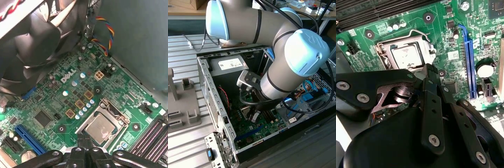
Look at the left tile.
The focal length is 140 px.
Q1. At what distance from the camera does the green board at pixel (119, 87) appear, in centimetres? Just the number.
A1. 20.6

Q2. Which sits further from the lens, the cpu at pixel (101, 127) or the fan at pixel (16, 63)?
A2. cpu

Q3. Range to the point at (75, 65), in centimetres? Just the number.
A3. 20.5

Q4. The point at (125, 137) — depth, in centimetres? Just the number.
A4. 19.5

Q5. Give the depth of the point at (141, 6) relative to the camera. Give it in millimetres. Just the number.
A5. 120

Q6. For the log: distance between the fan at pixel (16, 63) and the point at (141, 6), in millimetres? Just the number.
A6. 113

